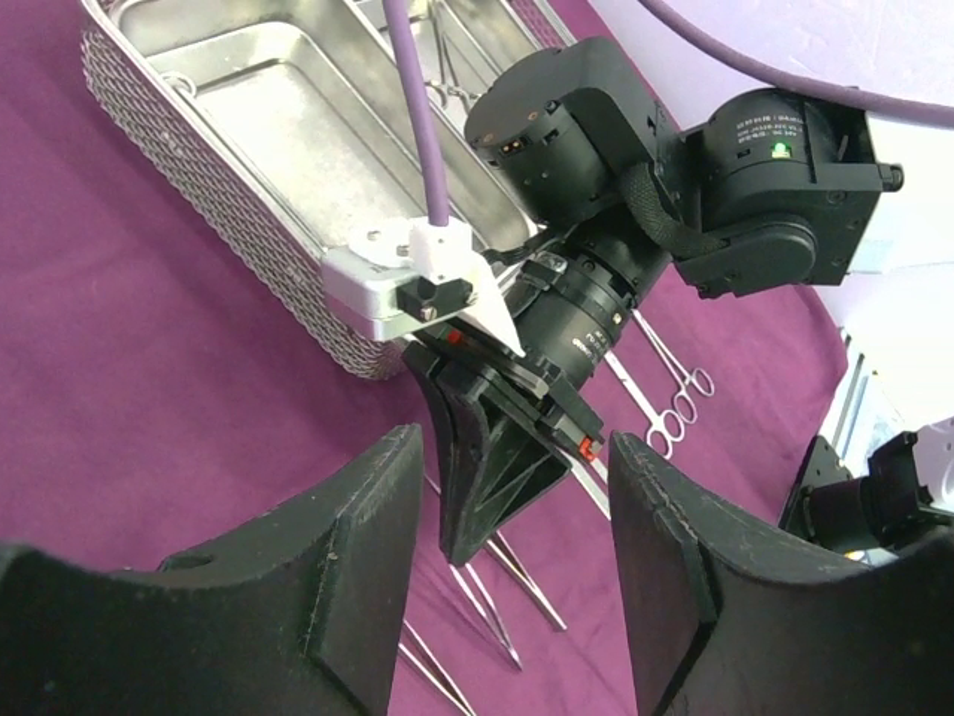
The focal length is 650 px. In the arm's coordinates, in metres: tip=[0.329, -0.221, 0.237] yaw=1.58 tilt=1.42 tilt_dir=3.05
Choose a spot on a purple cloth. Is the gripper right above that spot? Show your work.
Purple cloth: pixel (121, 399)
Spot straight below the gripper: (258, 585)
Error right in the image ~ -0.080 m
Error up in the image ~ 0.075 m
Image right, in the arm's axes = (cos(yaw), sin(yaw)) = (cos(1.58), sin(1.58)) = (-0.009, 1.000)
Image up, in the arm's axes = (-sin(yaw), cos(yaw)) = (-1.000, -0.009)
Move = error right * image right + error up * image up = -0.080 * (-0.009, 1.000) + 0.075 * (-1.000, -0.009) = (-0.074, -0.081) m
Target = tip + move = (0.329, -0.221) + (-0.074, -0.081) = (0.255, -0.302) m
Distance to move = sqrt((-0.074)**2 + (-0.081)**2) = 0.110 m
Lined up (within 0.02 m)? 0.110 >= 0.02, so no
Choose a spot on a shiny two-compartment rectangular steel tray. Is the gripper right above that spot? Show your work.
Shiny two-compartment rectangular steel tray: pixel (245, 85)
Spot straight below the gripper: (258, 585)
Error right in the image ~ -0.071 m
Error up in the image ~ 0.293 m
Image right, in the arm's axes = (cos(yaw), sin(yaw)) = (cos(1.58), sin(1.58)) = (-0.009, 1.000)
Image up, in the arm's axes = (-sin(yaw), cos(yaw)) = (-1.000, -0.009)
Move = error right * image right + error up * image up = -0.071 * (-0.009, 1.000) + 0.293 * (-1.000, -0.009) = (-0.292, -0.074) m
Target = tip + move = (0.329, -0.221) + (-0.292, -0.074) = (0.037, -0.295) m
Distance to move = sqrt((-0.292)**2 + (-0.074)**2) = 0.301 m
Lined up (within 0.02 m)? 0.301 >= 0.02, so no
